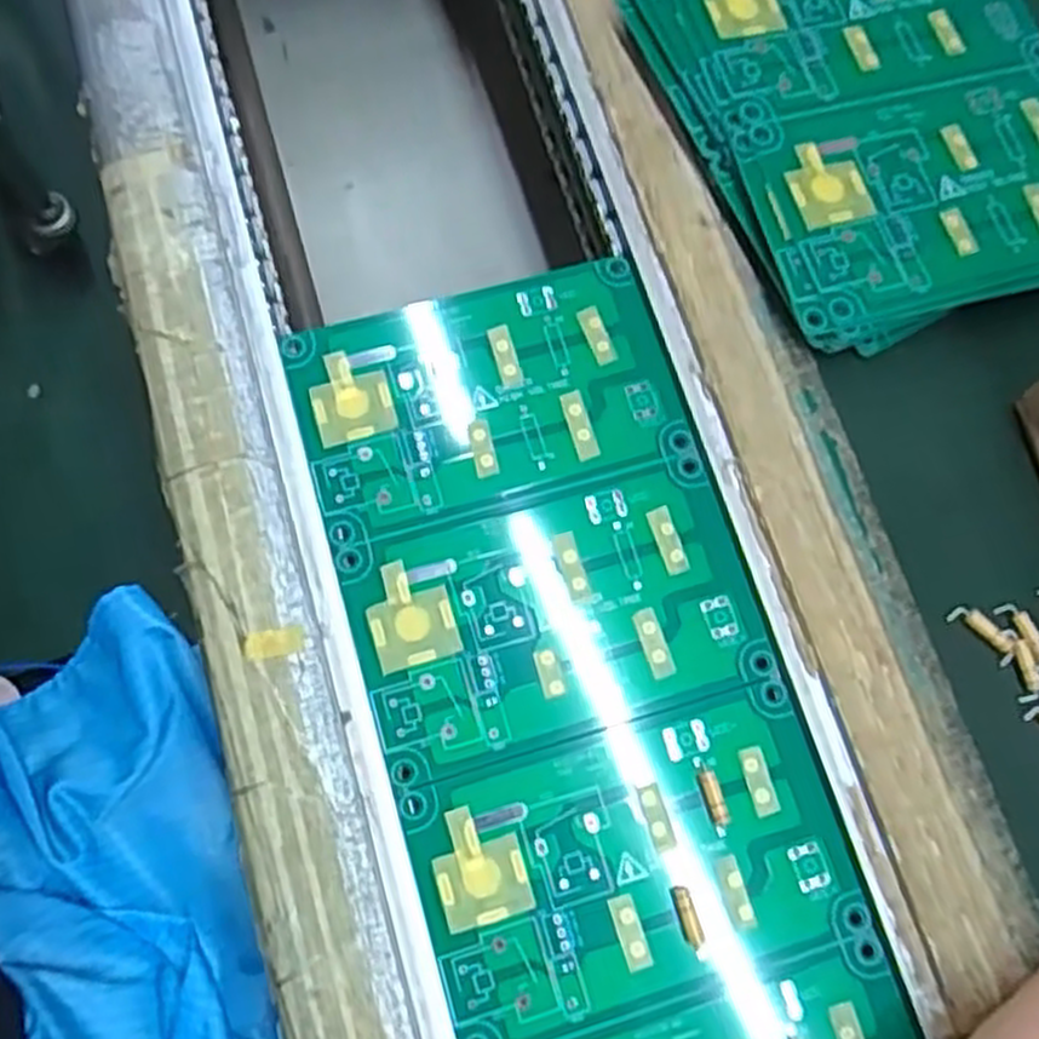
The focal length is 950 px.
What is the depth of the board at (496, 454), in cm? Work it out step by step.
Endpoints: (622, 259), (770, 807)
True size ≈ 20.3 cm
Apparent size = √((770 - 622)² + (807 - 259)²) = 568 px
Distance = focal length × true size / apparent size = 950 × 20.3 / 568 = 34.0 cm
